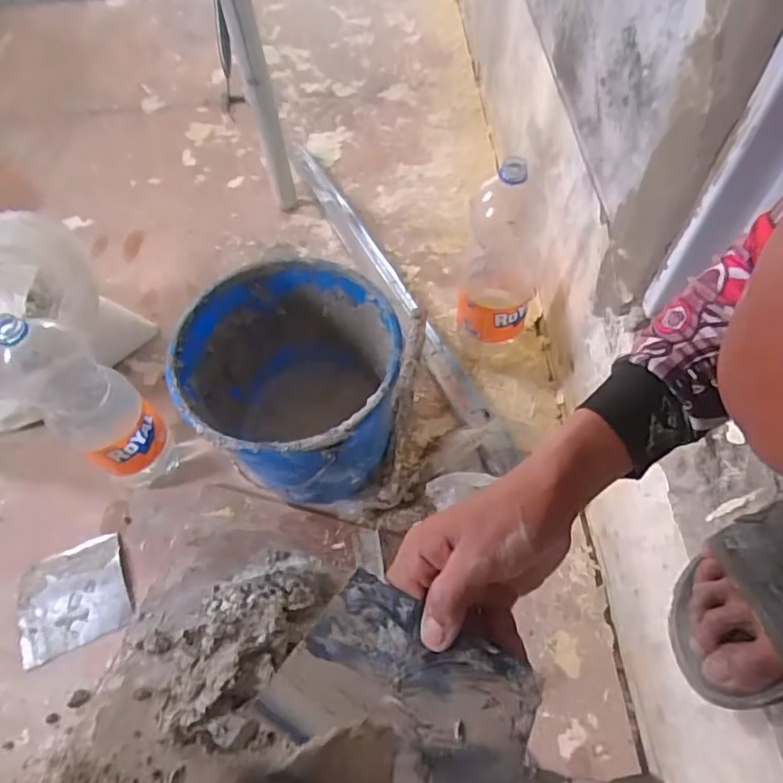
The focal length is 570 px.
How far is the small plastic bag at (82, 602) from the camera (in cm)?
76.4
